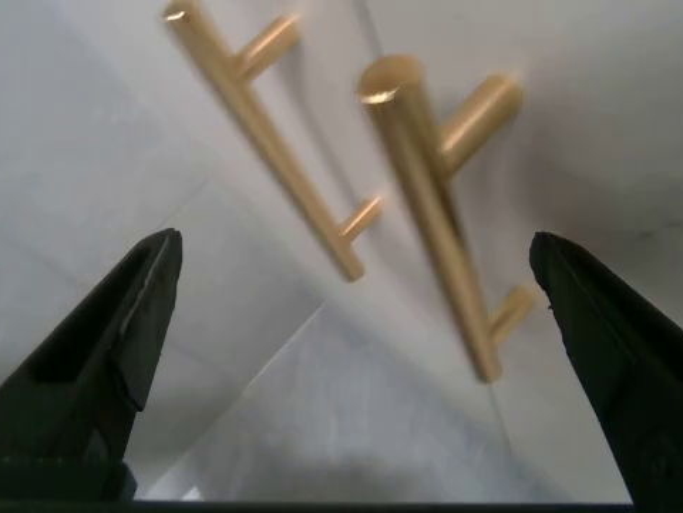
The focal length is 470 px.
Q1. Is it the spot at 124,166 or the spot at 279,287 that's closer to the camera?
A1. the spot at 124,166

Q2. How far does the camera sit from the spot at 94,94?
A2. roughly 46.3 centimetres

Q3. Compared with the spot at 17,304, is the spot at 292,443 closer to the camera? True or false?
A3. false

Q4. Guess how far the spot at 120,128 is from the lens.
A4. roughly 49.6 centimetres

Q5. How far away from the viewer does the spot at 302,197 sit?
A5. roughly 18.9 centimetres

